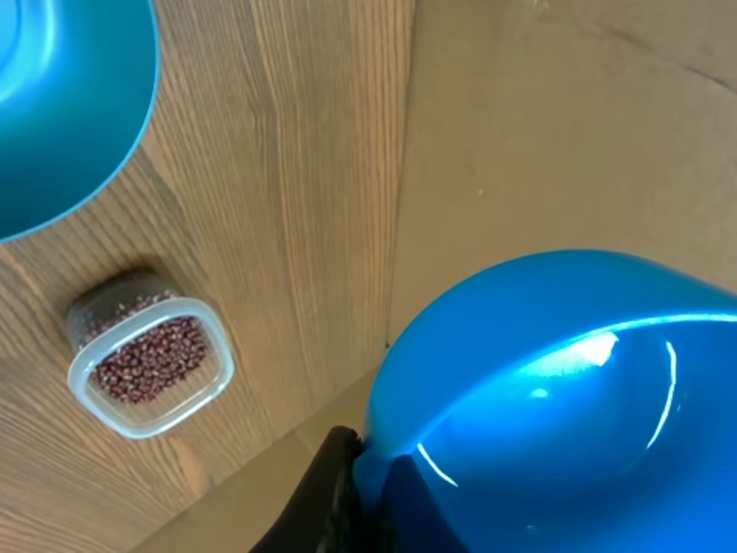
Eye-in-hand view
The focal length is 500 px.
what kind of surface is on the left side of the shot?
It's a brown wood-grain surface, like a tabletop.
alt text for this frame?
Wrist camera view of a gripper at a blue bowl's rim, with another blue bowl and a clear container of small dark red beans nearby.
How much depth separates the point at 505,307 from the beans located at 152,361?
35.7 centimetres.
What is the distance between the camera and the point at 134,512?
70.9 centimetres.
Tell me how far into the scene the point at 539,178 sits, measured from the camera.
44.2 centimetres.
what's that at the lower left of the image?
clear plastic container of dark red beans
